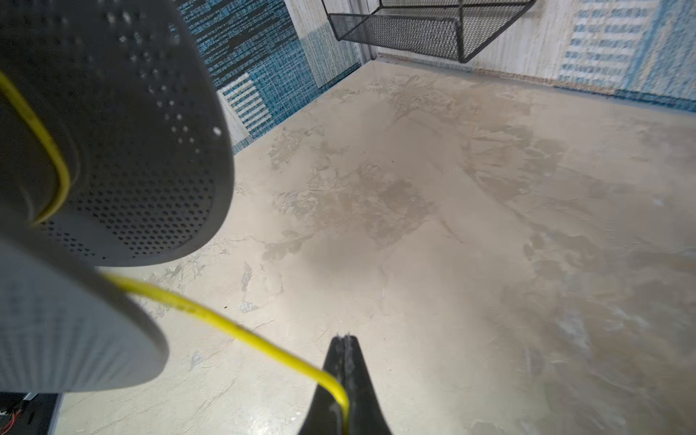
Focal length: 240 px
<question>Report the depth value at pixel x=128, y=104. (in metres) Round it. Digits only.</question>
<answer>0.08</answer>
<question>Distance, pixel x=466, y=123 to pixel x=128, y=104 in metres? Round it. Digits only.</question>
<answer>0.37</answer>
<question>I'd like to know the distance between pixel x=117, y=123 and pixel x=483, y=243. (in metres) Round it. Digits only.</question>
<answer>0.26</answer>
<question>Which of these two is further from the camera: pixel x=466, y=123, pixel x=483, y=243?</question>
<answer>pixel x=466, y=123</answer>
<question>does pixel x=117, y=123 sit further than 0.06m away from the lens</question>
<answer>Yes</answer>
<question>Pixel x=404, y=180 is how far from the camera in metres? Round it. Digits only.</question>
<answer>0.32</answer>
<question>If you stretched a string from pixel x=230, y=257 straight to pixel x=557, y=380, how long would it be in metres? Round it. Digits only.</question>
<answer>0.35</answer>
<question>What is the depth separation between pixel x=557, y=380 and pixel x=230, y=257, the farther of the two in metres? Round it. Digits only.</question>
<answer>0.18</answer>
